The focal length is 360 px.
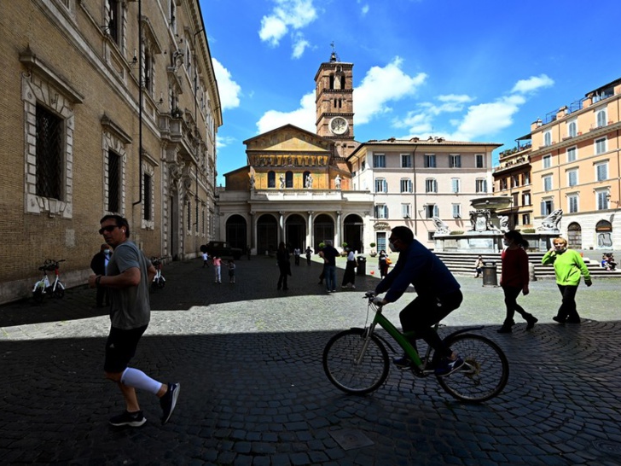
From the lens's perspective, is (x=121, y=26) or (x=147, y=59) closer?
(x=121, y=26)

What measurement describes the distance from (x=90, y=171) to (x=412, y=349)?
11.6 m

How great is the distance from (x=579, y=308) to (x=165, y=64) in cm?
2223

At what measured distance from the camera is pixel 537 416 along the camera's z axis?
318 cm

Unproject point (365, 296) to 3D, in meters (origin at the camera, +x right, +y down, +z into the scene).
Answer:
(0.60, 0.69, 3.90)

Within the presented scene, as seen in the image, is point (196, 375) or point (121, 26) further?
point (121, 26)

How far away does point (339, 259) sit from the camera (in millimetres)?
32709

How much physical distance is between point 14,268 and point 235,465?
8031mm

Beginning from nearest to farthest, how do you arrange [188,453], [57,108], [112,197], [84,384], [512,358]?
[188,453], [84,384], [512,358], [57,108], [112,197]

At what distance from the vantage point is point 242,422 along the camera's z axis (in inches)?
122

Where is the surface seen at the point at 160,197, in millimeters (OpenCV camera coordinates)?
(-8033, -1899, 19343)

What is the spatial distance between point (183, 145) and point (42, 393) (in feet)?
65.6

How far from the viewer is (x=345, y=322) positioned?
23.0ft

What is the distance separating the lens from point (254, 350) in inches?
203

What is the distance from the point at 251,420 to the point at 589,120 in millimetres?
52420

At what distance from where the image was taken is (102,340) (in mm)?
5489

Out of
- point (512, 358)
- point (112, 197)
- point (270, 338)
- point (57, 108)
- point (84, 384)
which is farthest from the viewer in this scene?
point (112, 197)

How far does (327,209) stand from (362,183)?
712 cm

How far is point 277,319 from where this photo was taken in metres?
7.21

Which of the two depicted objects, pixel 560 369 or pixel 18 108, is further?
pixel 18 108

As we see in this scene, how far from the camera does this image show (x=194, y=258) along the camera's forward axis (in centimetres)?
2811

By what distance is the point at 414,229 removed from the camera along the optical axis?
42.9 m

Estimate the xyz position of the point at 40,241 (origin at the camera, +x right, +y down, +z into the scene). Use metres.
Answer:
(-6.48, 0.22, 8.67)
